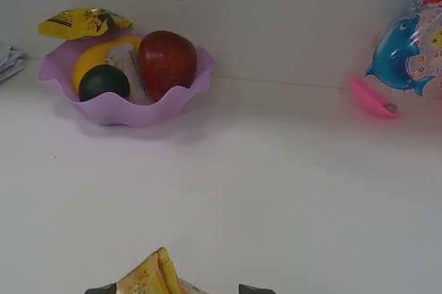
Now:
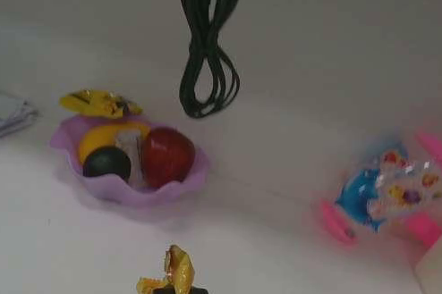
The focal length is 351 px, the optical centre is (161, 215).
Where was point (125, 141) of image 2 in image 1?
[118, 58]
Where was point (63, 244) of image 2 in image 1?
[73, 176]
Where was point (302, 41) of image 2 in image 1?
out of view
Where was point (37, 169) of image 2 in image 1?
[35, 110]
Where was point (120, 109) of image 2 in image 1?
[104, 22]
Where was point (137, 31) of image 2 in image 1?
out of view
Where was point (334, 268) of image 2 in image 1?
[374, 147]
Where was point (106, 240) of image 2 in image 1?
[117, 164]
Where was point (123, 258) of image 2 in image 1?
[138, 178]
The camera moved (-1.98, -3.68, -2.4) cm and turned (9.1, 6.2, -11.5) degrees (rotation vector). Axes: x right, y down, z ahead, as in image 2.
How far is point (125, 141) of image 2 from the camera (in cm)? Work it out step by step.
Same point in image 1: (118, 58)
Lens distortion: small
Without the rotation = (118, 58) rotated by (-9.1, -6.2, 11.5) degrees = (108, 110)
Disparity in y = 110 - 141 = -31 px
Pixels from centre = 110 - 215 = -105 px
Depth = (focal length * move down - pixels from centre * move ahead) / disparity = (351 * (-3.68) - (-105) * (-2.4)) / (-31) = (-1291.68 - 252) / (-31) = -1543.68 / (-31) = 49.8 cm
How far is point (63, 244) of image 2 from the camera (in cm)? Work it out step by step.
Same point in image 1: (73, 176)
Lens distortion: small
Without the rotation = (73, 176) rotated by (-9.1, -6.2, 11.5) degrees = (37, 210)
Disparity in y = 210 - 244 = -34 px
Pixels from centre = 210 - 215 = -5 px
Depth = (focal length * move down - pixels from centre * move ahead) / disparity = (351 * (-3.68) - (-5) * (-2.4)) / (-34) = (-1291.68 - 12) / (-34) = -1303.68 / (-34) = 38.3 cm
